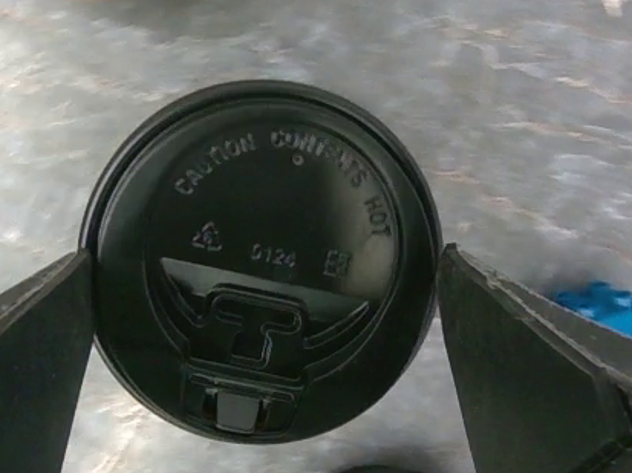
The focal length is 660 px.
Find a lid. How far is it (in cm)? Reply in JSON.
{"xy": [260, 241], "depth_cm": 14.9}
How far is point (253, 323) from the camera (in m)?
0.150
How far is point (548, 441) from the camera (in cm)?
9.0
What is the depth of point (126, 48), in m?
0.259
